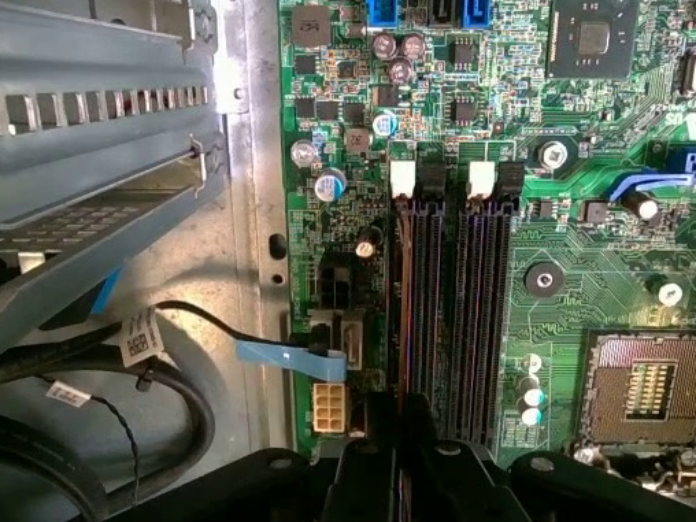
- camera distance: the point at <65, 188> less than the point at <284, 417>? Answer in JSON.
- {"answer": true}
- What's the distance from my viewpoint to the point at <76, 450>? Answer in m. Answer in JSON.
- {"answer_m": 0.219}
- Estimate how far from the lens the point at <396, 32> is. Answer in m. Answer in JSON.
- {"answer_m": 0.149}
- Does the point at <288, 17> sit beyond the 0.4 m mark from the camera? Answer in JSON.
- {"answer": false}
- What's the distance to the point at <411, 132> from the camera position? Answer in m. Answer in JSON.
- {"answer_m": 0.158}
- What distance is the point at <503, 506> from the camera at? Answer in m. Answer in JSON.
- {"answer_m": 0.089}
